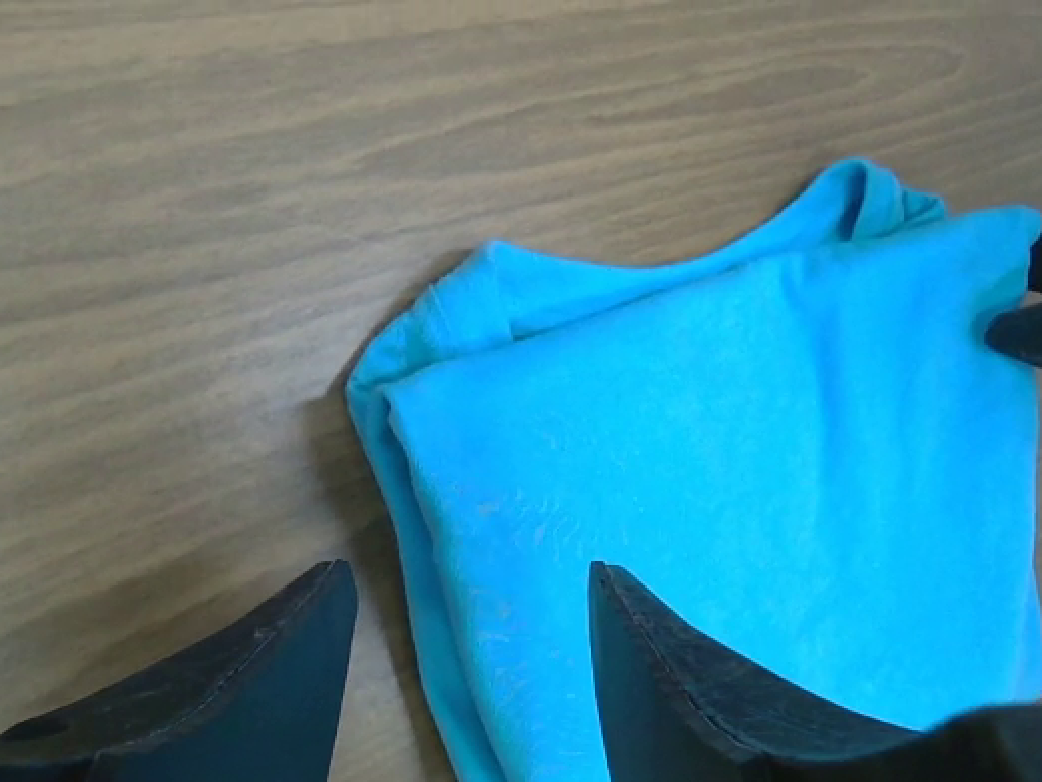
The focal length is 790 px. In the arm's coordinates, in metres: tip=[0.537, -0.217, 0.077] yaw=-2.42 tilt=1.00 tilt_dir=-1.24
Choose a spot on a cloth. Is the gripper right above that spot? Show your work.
Cloth: at (778, 426)
Where the gripper would land: (366, 559)
Offset right in the image ≈ 0.129 m
Offset up in the image ≈ 0.036 m
Image right, in the arm's axes = (cos(yaw), sin(yaw)) = (cos(-2.42), sin(-2.42)) = (-0.751, -0.661)
Image up, in the arm's axes = (-sin(yaw), cos(yaw)) = (0.661, -0.751)
Move = offset right * image right + offset up * image up = 0.129 * (-0.751, -0.661) + 0.036 * (0.661, -0.751) = (-0.073, -0.112) m
Target = tip + move = (0.537, -0.217) + (-0.073, -0.112) = (0.464, -0.329) m
Length of the move = sqrt((-0.073)^2 + (-0.112)^2) = 0.134 m
Lined up (within 0.02 m)? 0.134 >= 0.02, so no
